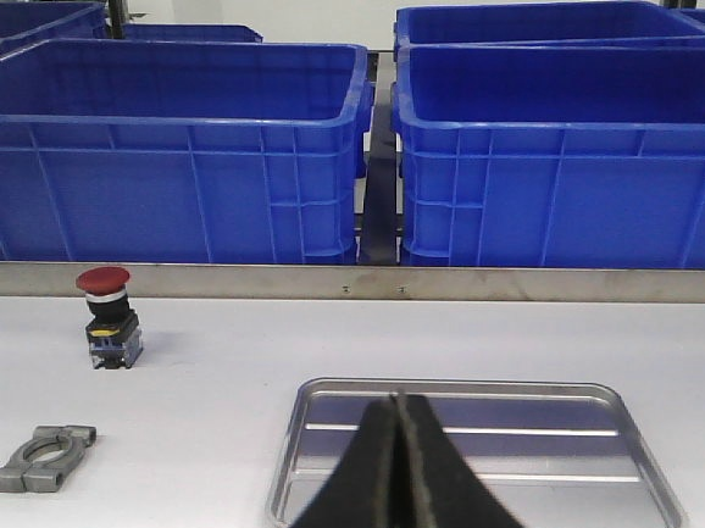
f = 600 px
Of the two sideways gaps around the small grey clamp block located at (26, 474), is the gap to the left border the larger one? no
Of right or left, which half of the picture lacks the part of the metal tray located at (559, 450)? left
